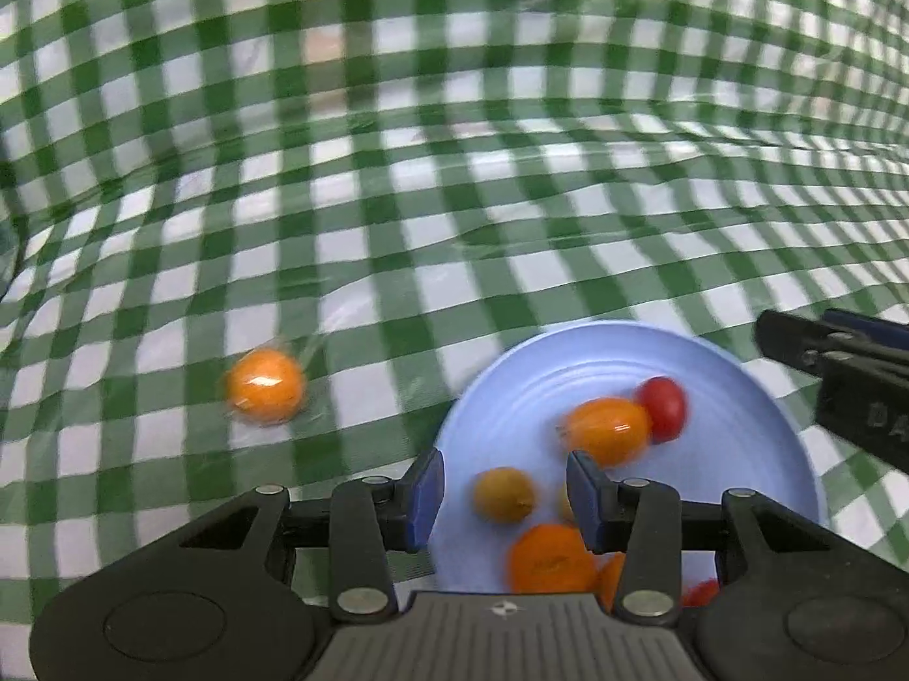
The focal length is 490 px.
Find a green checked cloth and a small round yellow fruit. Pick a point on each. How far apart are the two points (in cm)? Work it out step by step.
Green checked cloth: at (392, 144), depth ≈ 36.5 cm
Small round yellow fruit: at (505, 491), depth ≈ 20.3 cm
Gap in the image plane ≈ 24.5 cm
Depth gap = 36.5 − 20.3 = 16.2 cm
Distance = √(gap in the image plane² + depth gap²) = √(24.5² + 16.2²) = 29.4 cm
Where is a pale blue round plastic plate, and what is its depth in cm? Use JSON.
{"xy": [736, 441], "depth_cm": 24.6}
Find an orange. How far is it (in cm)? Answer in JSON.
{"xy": [266, 382], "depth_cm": 21.4}
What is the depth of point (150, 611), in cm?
4.6
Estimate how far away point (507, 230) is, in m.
0.32
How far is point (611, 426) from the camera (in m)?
0.22
